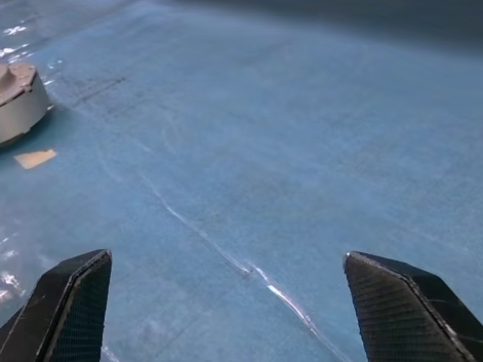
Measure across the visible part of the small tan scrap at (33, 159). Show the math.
Real size: about 2.8 cm
Edge pixels: (18, 162), (55, 156)
Size in the image = sqrt((55 - 18)^2 + (162 - 156)^2) = 37 px
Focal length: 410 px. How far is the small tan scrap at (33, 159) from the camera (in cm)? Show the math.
Depth = focal length * real size / size in the image = 410 * 2.8 / 37 = 31.0 cm
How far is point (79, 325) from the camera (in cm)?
7.6
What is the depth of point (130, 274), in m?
0.196
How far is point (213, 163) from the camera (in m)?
0.252
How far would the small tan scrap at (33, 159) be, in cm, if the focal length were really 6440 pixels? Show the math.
Depth = focal length * real size / size in the image = 6440 * 2.8 / 37 = 487.4 cm
